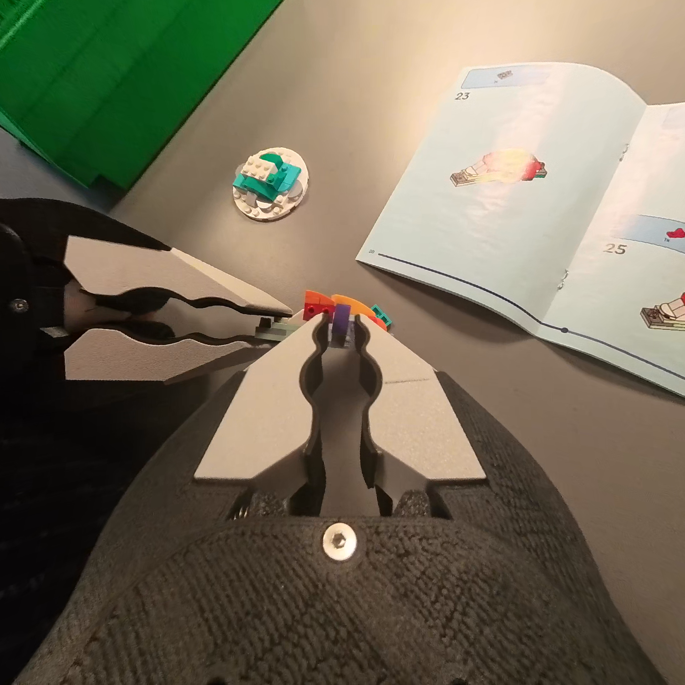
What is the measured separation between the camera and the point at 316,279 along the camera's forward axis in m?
0.209

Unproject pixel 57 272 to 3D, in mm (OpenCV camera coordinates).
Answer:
(-132, -33, 133)

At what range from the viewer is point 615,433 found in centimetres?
15.4

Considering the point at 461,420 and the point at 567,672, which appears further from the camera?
the point at 461,420

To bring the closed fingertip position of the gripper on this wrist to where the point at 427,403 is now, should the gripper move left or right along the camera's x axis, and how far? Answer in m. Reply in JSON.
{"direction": "right", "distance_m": 0.025}

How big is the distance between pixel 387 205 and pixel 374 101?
9.8 cm

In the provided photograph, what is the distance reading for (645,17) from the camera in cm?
19.9

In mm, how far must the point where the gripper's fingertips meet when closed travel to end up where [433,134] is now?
166

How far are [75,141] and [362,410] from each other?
28.7 cm

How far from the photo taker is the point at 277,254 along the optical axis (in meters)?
0.220

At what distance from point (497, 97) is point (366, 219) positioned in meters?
0.120

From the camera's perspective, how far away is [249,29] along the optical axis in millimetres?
266

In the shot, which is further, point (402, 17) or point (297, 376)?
point (402, 17)

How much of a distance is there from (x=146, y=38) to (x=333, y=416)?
1.001 feet

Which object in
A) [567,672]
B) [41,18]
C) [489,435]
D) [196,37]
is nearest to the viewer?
[567,672]

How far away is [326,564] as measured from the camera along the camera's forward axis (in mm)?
47

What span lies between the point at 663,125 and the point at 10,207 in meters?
0.350

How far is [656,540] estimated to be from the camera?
142 mm

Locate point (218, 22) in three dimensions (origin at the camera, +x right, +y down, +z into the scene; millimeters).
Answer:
(-105, -270, 242)

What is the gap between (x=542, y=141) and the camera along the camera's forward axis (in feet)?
0.593

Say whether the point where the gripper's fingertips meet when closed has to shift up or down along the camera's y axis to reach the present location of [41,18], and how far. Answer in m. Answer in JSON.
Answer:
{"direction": "up", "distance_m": 0.176}

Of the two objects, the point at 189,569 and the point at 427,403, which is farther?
the point at 427,403

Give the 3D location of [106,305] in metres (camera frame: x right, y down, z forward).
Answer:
(-0.121, -0.019, 0.147)

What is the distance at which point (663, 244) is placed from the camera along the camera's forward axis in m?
0.161

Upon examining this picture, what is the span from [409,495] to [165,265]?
13.9 cm

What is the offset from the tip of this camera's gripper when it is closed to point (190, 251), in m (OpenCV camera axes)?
(-0.125, -0.062, 0.084)

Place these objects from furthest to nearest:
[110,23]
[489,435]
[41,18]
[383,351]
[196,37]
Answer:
1. [196,37]
2. [110,23]
3. [41,18]
4. [383,351]
5. [489,435]
